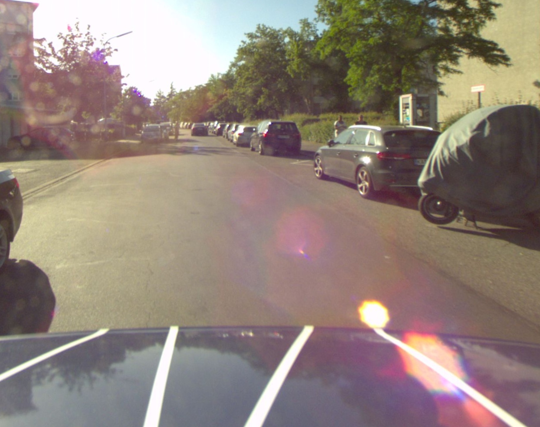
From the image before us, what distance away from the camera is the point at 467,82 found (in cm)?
2845

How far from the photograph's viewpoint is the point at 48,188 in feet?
31.9

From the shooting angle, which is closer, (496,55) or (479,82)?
(496,55)

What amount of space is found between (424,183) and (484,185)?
68cm

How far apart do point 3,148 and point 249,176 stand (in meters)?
19.2

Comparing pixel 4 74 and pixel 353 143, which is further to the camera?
pixel 4 74

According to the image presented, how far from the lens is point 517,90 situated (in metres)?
24.9

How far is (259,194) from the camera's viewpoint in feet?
30.5

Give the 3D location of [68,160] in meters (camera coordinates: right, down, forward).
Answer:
(-9.08, -2.18, 16.48)

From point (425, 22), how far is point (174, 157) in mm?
15444

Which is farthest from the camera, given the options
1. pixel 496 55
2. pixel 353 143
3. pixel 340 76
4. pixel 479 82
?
pixel 340 76

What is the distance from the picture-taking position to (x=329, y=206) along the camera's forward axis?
27.1ft

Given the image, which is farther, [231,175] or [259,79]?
[259,79]

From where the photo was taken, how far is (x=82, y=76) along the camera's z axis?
31930 millimetres

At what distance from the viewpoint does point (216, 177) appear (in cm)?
1170

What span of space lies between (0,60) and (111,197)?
1707 inches

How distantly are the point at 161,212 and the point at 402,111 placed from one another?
51.5 feet

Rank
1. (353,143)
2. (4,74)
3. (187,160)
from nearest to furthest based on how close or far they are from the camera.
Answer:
(353,143) → (187,160) → (4,74)

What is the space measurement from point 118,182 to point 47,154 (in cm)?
1139

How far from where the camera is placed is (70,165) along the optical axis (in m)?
14.8

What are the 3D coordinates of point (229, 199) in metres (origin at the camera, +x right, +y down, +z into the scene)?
(-0.91, -0.30, 8.59)

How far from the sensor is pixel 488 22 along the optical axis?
23.1 m

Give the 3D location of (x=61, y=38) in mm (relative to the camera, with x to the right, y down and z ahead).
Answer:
(-18439, -15243, 30407)
